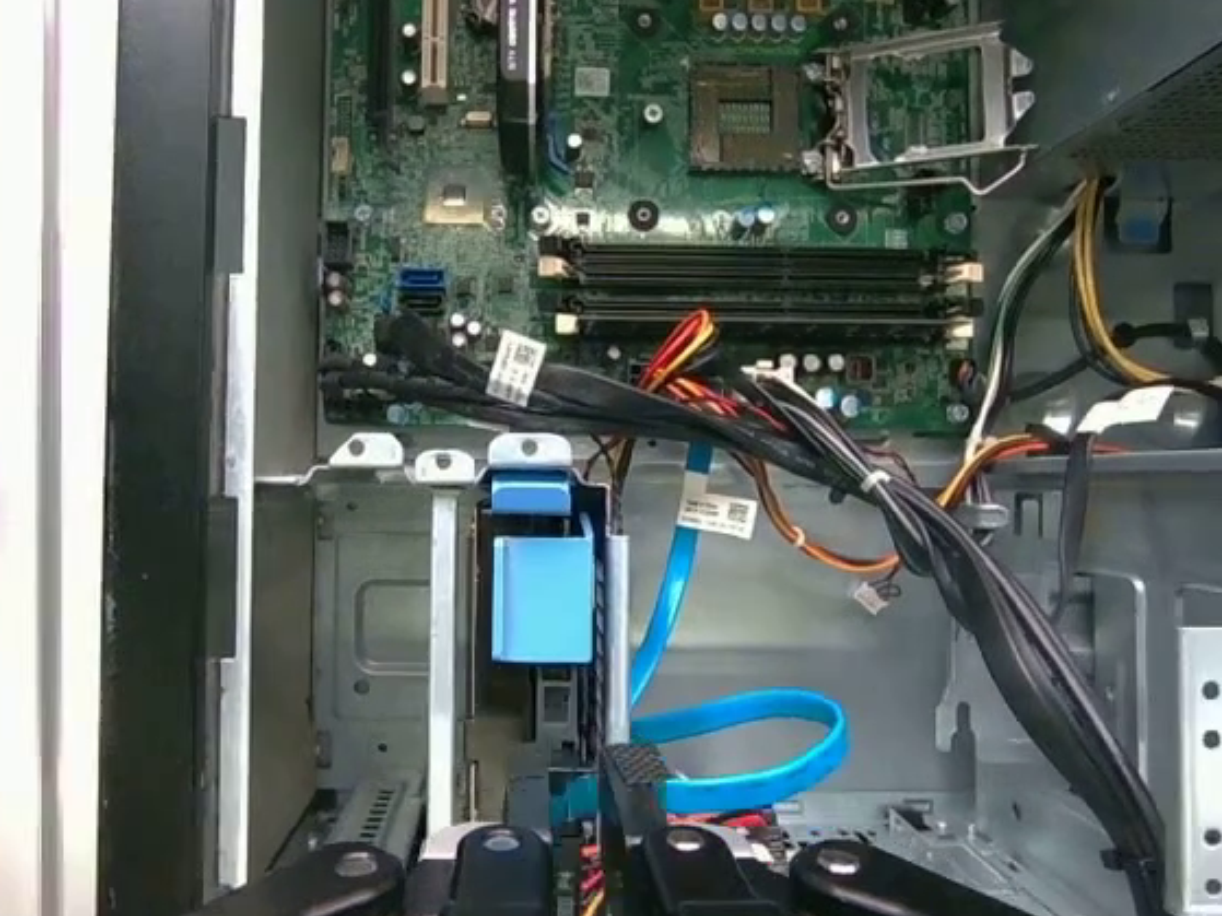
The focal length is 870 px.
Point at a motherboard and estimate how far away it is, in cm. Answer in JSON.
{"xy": [702, 114], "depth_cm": 32.7}
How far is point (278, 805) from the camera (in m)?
0.265
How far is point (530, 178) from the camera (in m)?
0.321
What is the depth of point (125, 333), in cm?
16.6
